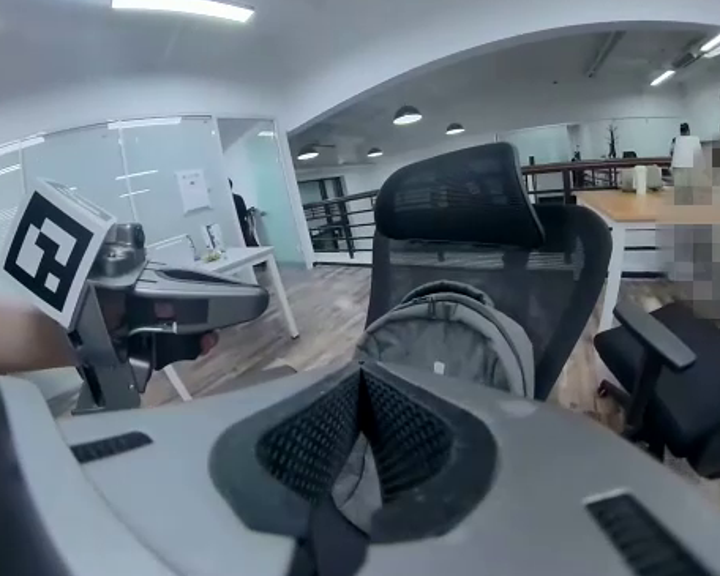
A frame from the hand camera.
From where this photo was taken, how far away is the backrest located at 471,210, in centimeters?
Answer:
About 39.7 cm
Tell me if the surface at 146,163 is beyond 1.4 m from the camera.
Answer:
Yes
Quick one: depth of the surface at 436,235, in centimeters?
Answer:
About 49.4 cm
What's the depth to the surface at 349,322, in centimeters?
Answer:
About 218.1 cm
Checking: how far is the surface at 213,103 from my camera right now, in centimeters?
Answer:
About 237.4 cm
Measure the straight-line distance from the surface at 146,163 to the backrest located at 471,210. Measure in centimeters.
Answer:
About 338.5 cm
